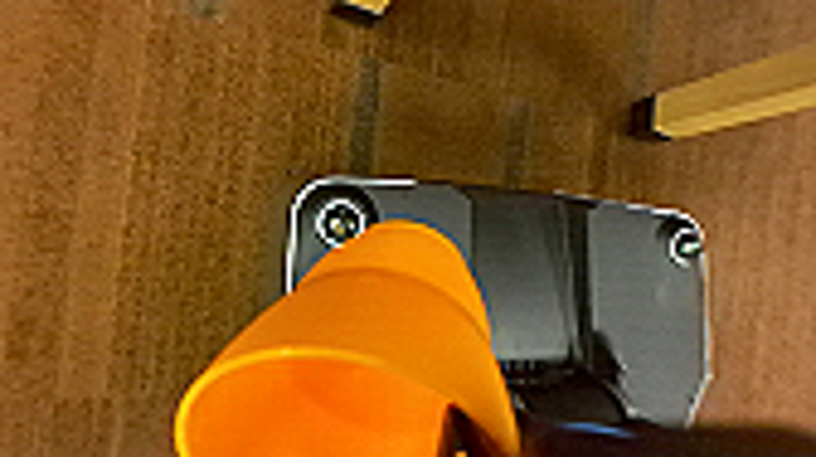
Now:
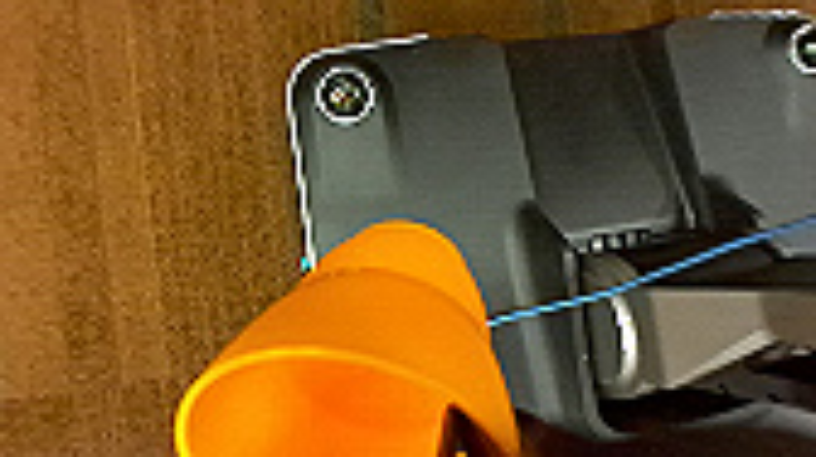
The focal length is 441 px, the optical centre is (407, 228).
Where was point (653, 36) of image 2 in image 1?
[581, 212]
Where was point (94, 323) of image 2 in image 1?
[41, 336]
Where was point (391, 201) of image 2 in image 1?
hidden
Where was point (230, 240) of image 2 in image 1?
[193, 282]
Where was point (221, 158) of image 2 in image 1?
[201, 204]
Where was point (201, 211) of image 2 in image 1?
[172, 249]
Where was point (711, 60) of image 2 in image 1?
[617, 241]
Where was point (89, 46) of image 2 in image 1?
[97, 75]
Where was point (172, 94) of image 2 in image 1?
[168, 138]
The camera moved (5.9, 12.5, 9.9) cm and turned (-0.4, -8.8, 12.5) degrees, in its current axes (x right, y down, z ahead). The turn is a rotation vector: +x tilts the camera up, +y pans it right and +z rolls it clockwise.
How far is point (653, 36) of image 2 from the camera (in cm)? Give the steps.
In image 1: (581, 212)
Lens distortion: small
Without the rotation = (581, 212) rotated by (0.4, 8.8, -12.5) degrees = (656, 160)
Parallax in y = 160 − 36 = 124 px
Pixels from centre = 160 − 228 = -68 px
Depth = (focal length × move down − pixels from centre × move ahead) / parallax = (441 × 12.5 − (-68) × 9.9) / 124 = (5512.5 − (-673.2)) / 124 = 6185.7 / 124 = 49.9 cm
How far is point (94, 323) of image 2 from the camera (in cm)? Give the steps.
In image 1: (41, 336)
Lens distortion: small
Without the rotation = (41, 336) rotated by (0.4, 8.8, -12.5) degrees = (170, 384)
Parallax in x = 170 − 94 = 76 px
Pixels from centre = 170 − 407 = -237 px
Depth = (focal length × move right − pixels from centre × move ahead) / parallax = (441 × 5.9 − (-237) × 9.9) / 76 = (2601.9 − (-2346.3)) / 76 = 4948.2 / 76 = 65.1 cm
